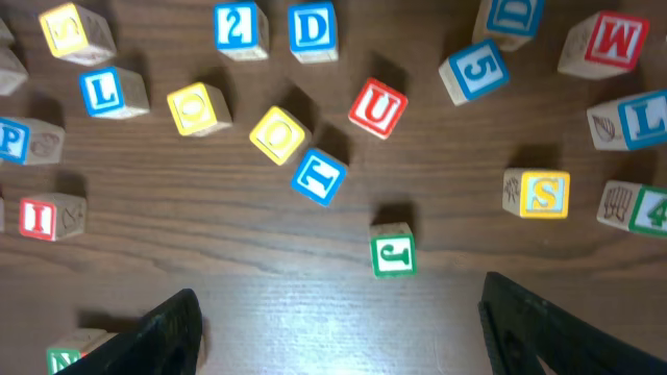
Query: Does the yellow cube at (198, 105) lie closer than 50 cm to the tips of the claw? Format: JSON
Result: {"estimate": true}
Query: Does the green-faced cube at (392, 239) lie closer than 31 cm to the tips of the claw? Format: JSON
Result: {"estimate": true}
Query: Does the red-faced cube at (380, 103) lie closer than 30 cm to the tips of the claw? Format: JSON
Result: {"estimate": true}
